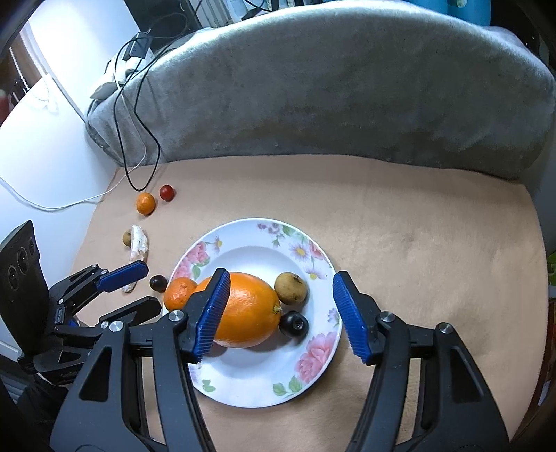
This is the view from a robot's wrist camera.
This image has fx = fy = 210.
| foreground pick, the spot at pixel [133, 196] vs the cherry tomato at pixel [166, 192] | The cherry tomato at pixel [166, 192] |
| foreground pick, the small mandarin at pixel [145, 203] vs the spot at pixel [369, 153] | The spot at pixel [369, 153] |
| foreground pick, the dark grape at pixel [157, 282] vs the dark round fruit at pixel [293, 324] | The dark round fruit |
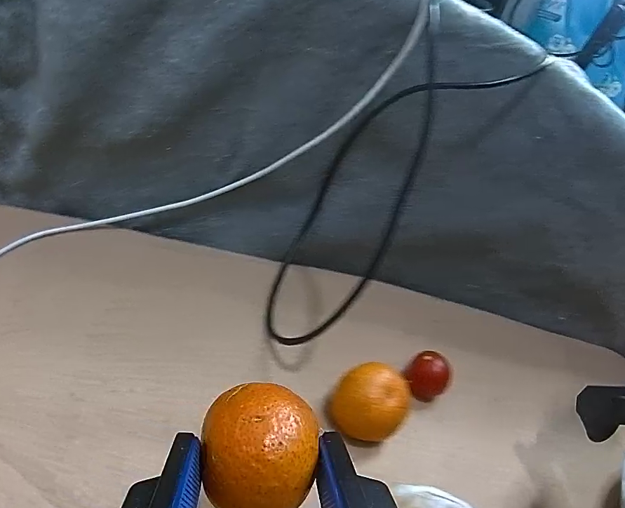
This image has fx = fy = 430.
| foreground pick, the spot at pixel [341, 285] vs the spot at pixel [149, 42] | The spot at pixel [149, 42] |
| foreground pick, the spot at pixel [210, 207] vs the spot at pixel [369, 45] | The spot at pixel [369, 45] |
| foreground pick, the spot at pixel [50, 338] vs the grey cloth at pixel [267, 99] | The spot at pixel [50, 338] |
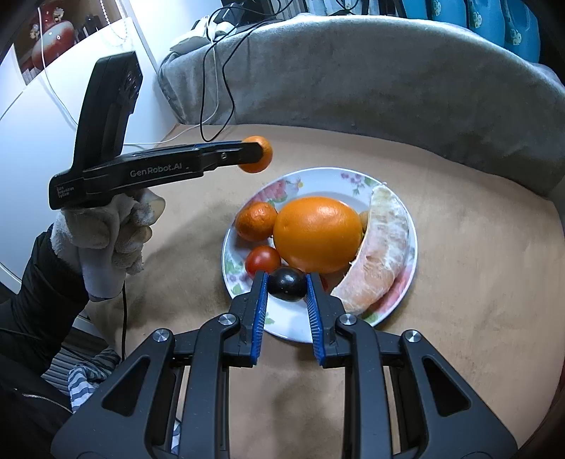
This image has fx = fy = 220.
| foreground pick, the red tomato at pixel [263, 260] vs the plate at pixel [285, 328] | The plate |
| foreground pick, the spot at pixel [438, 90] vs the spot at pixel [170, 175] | The spot at pixel [170, 175] |
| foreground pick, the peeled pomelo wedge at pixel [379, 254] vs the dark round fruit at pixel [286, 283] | The dark round fruit |
